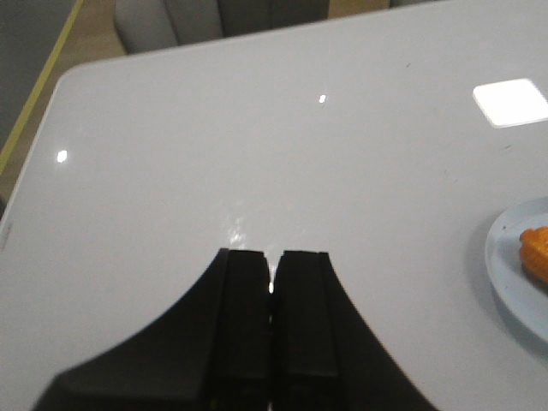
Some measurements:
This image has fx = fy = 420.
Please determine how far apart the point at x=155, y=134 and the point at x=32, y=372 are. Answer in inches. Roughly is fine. The distance is about 14in.
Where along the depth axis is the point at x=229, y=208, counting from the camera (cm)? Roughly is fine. Close to 54cm.
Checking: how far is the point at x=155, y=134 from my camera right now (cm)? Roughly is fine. The point at x=155, y=134 sits about 67cm away.
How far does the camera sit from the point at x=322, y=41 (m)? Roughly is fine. The point at x=322, y=41 sits about 0.79m away.
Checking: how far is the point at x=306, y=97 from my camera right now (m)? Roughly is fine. 0.68m or so.
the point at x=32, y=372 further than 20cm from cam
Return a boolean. True
